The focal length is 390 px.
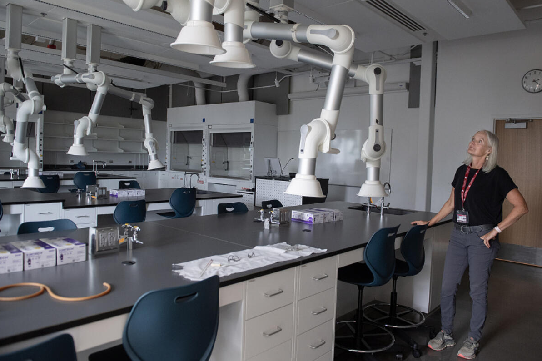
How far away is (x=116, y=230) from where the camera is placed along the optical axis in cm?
208

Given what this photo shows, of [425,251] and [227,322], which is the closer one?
[227,322]

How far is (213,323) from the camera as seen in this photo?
61.7 inches

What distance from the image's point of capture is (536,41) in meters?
4.96

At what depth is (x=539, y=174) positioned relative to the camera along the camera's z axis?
5061 millimetres

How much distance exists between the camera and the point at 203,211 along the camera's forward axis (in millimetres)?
5238

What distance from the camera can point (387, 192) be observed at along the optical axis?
288cm

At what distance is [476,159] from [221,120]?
6486 millimetres

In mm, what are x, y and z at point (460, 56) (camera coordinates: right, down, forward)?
(2686, -1761, 5540)

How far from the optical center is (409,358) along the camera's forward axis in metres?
2.69

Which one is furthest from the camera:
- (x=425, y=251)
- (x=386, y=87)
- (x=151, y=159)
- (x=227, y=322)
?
(x=386, y=87)

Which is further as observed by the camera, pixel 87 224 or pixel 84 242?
pixel 87 224

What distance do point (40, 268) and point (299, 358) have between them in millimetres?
1353

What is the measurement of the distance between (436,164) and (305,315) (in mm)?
4408

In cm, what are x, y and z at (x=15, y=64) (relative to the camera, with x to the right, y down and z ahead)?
(-289, -131, 440)

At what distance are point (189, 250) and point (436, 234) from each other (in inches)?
89.9

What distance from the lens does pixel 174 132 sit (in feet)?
32.8

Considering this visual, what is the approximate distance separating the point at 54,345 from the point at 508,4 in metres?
4.70

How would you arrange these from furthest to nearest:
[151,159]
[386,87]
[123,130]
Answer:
[123,130]
[386,87]
[151,159]

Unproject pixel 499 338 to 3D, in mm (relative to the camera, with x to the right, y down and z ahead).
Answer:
(1770, 1221, 3038)

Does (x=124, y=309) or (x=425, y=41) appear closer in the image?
(x=124, y=309)

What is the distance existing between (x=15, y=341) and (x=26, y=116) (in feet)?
10.7

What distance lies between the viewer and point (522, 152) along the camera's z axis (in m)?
5.17
